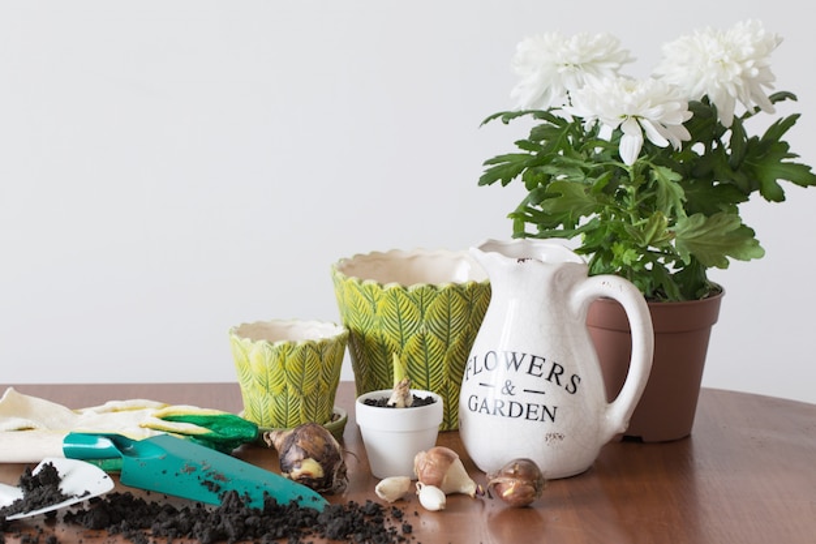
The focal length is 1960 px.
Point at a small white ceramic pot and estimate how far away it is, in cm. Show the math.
Pixel: (396, 432)
Endpoints: (366, 454), (441, 398)
Apparent span = √((441 - 366)² + (454 - 398)²) = 94 px
True span ≈ 7.5 cm
Depth = focal length · true span / apparent span = 1960 · 7.5 / 94 = 156.4 cm
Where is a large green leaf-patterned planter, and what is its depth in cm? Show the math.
Pixel: (412, 318)
Endpoints: (372, 252), (458, 427)
Apparent span = √((458 - 372)² + (427 - 252)²) = 195 px
True span ≈ 16.8 cm
Depth = focal length · true span / apparent span = 1960 · 16.8 / 195 = 168.9 cm
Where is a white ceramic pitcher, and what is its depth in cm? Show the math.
Pixel: (545, 362)
Endpoints: (542, 471), (553, 244)
Apparent span = √((553 - 542)² + (471 - 244)²) = 227 px
True span ≈ 18.3 cm
Depth = focal length · true span / apparent span = 1960 · 18.3 / 227 = 158.0 cm
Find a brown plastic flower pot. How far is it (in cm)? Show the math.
Pixel: (666, 364)
Endpoints: (652, 303), (665, 440)
Apparent span = √((665 - 652)² + (440 - 303)²) = 138 px
True span ≈ 11.8 cm
Depth = focal length · true span / apparent span = 1960 · 11.8 / 138 = 167.6 cm
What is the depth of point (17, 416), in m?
1.679
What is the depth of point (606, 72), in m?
1.669
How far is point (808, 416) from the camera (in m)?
1.778
